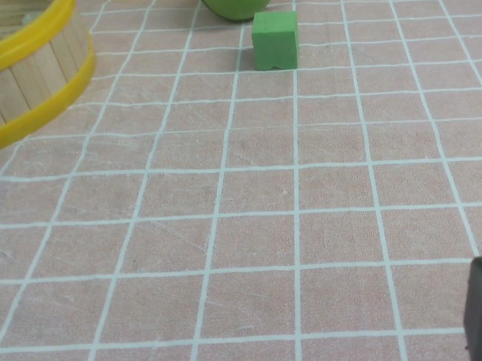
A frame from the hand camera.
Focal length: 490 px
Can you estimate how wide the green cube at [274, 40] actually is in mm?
36 mm

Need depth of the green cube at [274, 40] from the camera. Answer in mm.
390 mm

